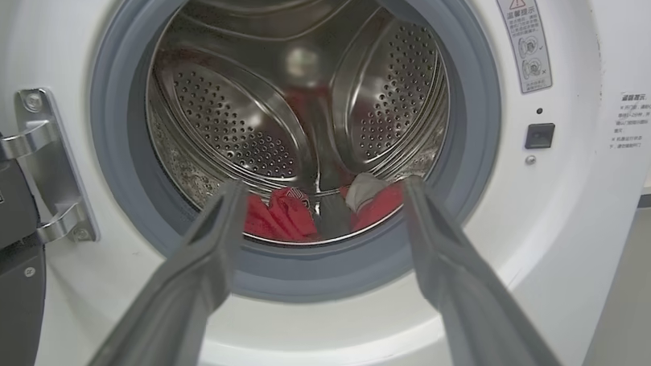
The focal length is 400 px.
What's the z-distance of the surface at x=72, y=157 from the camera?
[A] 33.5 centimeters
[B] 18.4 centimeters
A
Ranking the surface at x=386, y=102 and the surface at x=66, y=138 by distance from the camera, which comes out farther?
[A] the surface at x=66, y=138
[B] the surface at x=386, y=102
B
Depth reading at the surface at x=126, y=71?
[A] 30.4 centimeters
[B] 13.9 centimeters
A
